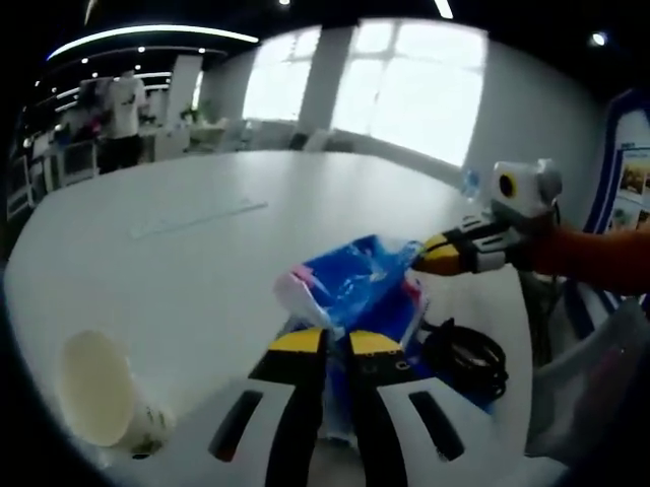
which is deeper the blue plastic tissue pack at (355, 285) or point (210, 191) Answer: point (210, 191)
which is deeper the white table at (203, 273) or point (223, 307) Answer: the white table at (203, 273)
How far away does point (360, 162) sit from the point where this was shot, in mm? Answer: 1300 mm
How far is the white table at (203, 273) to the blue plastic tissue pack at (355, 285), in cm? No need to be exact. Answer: 19 cm
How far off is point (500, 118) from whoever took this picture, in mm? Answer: 1414 mm
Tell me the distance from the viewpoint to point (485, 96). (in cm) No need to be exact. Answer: 142 cm
